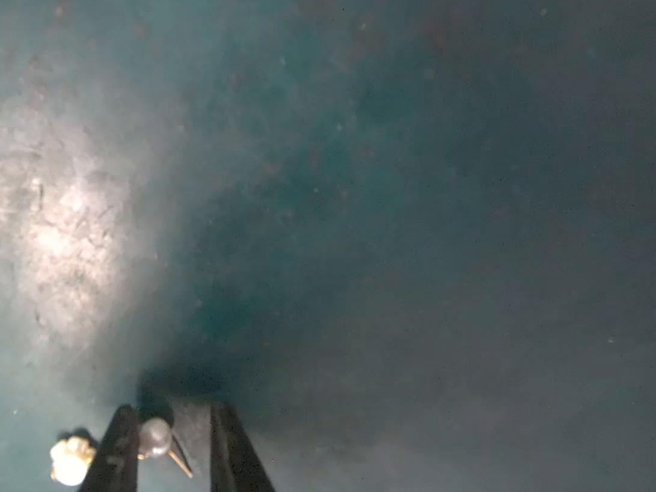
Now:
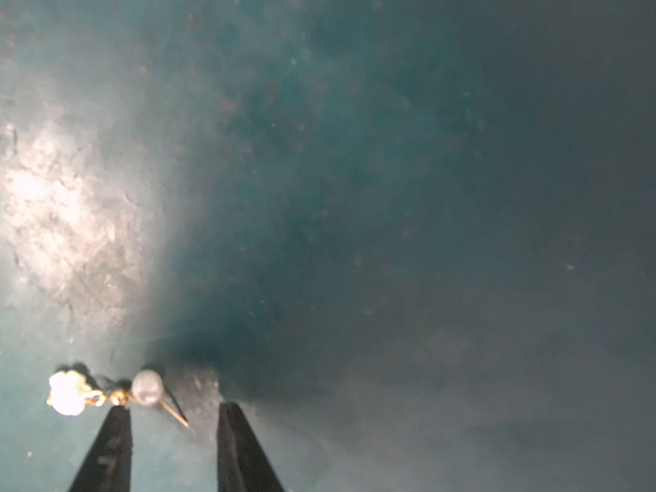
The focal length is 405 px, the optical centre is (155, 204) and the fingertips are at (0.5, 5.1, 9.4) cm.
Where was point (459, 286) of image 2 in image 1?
[495, 356]
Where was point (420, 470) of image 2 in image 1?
out of view
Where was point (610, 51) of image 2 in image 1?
out of view
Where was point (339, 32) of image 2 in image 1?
[388, 99]
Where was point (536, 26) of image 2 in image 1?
[589, 103]
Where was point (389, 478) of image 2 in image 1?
out of view
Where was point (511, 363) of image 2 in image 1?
[544, 433]
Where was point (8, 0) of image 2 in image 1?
[39, 50]
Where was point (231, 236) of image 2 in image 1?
[265, 300]
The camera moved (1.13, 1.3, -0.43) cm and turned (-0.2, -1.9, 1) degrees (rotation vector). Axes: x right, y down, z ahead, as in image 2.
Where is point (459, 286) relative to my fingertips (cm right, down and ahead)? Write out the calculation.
Same point in image 1: (495, 356)
Lens distortion: small
Without the rotation = (495, 356) rotated by (0.2, 1.9, -1) degrees = (521, 353)
Disparity in y = 353 - 286 = 67 px
Pixels from centre = 353 - 204 = 149 px
Depth = (focal length × move down - pixels from centre × move ahead) / disparity = (405 × 1.3 - 149 × (-0.43)) / 67 = (526.5 - (-64.07)) / 67 = 590.57 / 67 = 8.8 cm
Right of the camera = (x - centre x) × depth / focal length = (459 - 155) × 8.8 / 405 = 6.6 cm
Down from the camera = (y - centre y) × depth / focal length = (286 - 204) × 8.8 / 405 = 1.8 cm
Offset = (right, down, depth) - fingertips = (6.6, 1.8, 8.8) - (0.5, 5.1, 9.4) = (6.1, -3.3, -0.6) cm
Between the fingers? no
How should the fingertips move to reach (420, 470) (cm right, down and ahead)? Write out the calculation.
Same point in image 1: out of view, so can't triangulate
Depth by eye ≈ 10.6 cm
Right of the camera ≈ 6.9 cm
Down from the camera ≈ 6.5 cm
Offset = (right, down, depth) - fingertips = (6.9, 6.5, 10.6) - (0.5, 5.1, 9.4) = (6.4, 1.4, 1.2) cm
Between the fingers? no
